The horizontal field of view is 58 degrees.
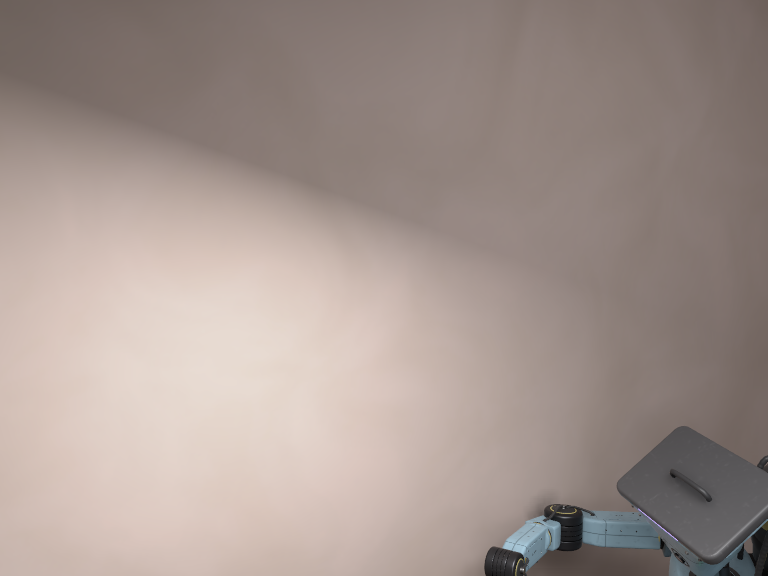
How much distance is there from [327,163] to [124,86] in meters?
0.378

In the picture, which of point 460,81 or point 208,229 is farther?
point 460,81

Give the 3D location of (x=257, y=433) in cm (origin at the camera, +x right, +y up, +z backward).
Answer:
(-24.5, -28.1, -132.9)

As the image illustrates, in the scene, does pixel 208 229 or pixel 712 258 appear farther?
pixel 712 258

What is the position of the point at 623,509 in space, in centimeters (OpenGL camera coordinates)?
(68.1, -63.0, -195.5)

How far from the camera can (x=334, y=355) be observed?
138.4cm

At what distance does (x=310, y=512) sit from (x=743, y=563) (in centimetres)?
93.2

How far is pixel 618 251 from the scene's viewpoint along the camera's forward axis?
174.9 cm

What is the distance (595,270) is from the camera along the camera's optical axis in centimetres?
171.9

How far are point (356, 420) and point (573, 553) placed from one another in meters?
0.851

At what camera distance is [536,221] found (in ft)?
5.219

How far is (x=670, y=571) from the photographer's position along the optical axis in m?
1.539

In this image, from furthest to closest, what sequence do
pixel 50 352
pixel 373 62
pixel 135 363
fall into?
1. pixel 373 62
2. pixel 135 363
3. pixel 50 352

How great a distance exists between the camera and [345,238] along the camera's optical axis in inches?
53.09

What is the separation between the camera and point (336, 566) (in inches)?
58.38

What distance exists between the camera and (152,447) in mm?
1230

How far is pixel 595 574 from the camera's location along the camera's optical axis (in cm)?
194.5

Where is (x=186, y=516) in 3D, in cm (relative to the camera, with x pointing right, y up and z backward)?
(-37.0, -42.8, -128.7)

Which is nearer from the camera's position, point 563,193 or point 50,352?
point 50,352

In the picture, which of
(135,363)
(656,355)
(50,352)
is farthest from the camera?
(656,355)

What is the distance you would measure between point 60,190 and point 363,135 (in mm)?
549

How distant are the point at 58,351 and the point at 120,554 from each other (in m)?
0.397

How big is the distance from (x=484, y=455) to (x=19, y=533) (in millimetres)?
983
